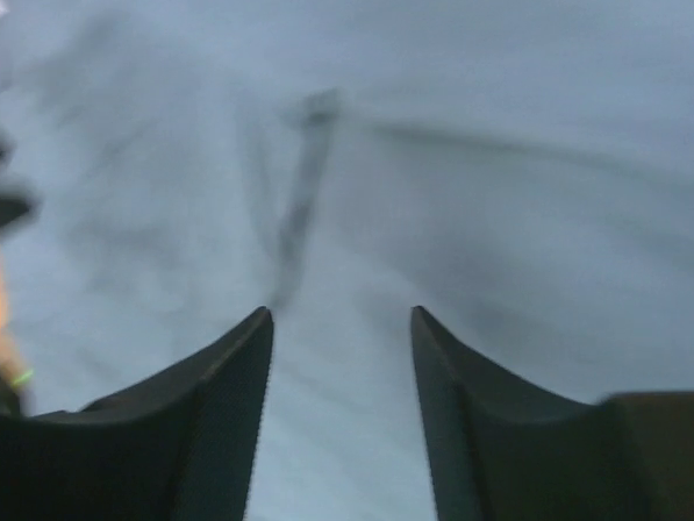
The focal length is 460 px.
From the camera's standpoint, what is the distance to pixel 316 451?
0.756ft

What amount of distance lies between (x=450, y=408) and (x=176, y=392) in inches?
1.92

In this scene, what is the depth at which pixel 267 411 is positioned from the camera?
0.240 meters

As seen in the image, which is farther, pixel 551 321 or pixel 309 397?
pixel 309 397

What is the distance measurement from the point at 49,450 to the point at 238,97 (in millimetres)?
176

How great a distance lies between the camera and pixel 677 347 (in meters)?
0.143

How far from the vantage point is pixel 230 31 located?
0.629 ft

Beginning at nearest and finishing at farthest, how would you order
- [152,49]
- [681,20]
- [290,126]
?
[681,20] → [290,126] → [152,49]

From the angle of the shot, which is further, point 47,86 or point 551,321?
point 47,86

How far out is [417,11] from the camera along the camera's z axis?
15.5 cm

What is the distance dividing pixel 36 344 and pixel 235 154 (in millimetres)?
247

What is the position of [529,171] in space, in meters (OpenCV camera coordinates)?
(0.061, -0.030, 0.151)

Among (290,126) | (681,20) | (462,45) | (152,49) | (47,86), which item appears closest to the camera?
(681,20)

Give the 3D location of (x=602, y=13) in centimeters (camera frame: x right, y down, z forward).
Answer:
(7.5, -7.2, 13.0)

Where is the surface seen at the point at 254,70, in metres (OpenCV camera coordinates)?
(-0.039, -0.079, 0.191)

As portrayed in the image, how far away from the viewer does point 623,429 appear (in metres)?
0.034

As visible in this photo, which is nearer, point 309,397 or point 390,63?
point 390,63

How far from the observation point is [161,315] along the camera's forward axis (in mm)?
262

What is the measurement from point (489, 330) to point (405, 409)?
0.055 m

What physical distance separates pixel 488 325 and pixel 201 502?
0.121 metres

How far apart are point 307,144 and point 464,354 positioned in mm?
119

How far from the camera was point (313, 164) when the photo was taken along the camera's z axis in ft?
0.622

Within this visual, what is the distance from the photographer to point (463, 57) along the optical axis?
15.2cm
